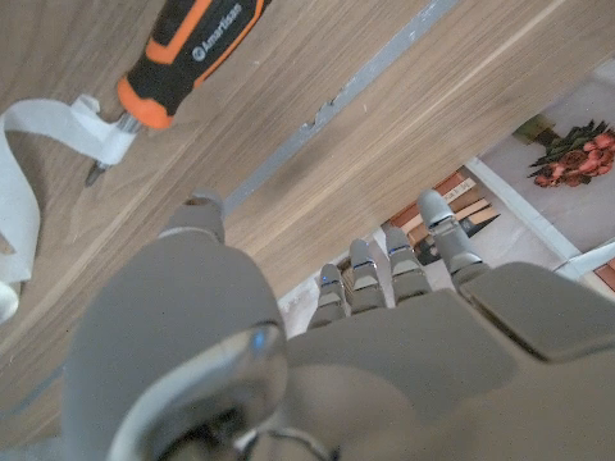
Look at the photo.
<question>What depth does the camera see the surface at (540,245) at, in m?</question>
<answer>About 0.349 m from the camera.</answer>
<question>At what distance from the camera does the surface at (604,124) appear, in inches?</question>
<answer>Approximately 13.7 in.</answer>
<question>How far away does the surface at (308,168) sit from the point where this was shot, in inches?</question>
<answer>11.8 in or so.</answer>
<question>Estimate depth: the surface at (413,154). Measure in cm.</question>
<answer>Estimated at 38.4 cm.</answer>
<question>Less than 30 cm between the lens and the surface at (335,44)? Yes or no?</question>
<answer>Yes</answer>
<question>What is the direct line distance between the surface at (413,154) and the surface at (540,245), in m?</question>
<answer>Around 0.181 m.</answer>
